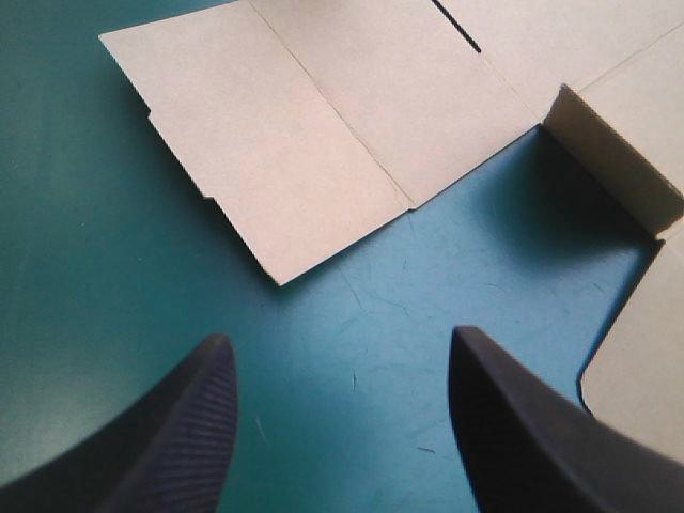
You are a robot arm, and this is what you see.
Can you measure the end panel at [279, 151] to the point at [445, 223]?
Answer: Approx. 106 mm
Camera distance of the point at [115, 207]?
Answer: Approx. 306 mm
Would you say the end panel at [279, 151] lies more than 100 mm from where the camera is? (Y/N)
Answer: Y
how much behind the point at [215, 486] is the point at [58, 197]
Answer: Approx. 204 mm
